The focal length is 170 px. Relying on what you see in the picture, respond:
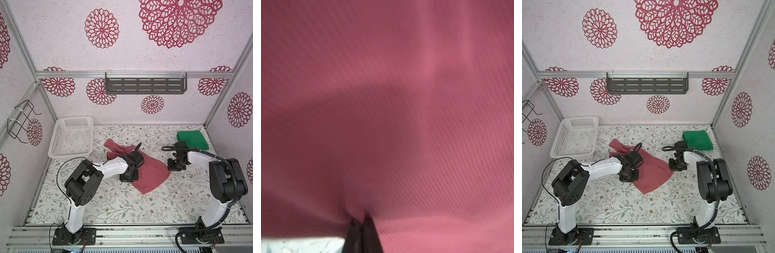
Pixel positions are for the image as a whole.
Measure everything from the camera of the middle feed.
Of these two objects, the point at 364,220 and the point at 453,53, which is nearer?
the point at 453,53

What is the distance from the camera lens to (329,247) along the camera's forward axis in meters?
0.092

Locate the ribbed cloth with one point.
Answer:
(371, 100)

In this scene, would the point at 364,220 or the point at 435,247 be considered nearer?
the point at 364,220

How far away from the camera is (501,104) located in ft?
0.237

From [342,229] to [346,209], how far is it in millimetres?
14

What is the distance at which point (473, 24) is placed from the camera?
6.1cm

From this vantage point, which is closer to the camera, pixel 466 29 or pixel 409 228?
pixel 466 29

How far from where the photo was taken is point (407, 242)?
10.4 cm

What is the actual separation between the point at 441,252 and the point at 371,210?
2.43 inches

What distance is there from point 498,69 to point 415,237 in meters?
0.092

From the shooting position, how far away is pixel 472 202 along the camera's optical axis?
3.78 inches

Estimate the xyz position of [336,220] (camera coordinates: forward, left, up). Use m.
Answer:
(0.088, 0.028, -0.048)

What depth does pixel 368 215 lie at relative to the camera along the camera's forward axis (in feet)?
0.297

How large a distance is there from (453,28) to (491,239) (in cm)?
12.2

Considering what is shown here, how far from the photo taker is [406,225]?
97 millimetres

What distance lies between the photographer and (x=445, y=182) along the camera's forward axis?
0.296 ft

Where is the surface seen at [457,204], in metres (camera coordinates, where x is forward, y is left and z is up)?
(0.096, -0.037, -0.039)
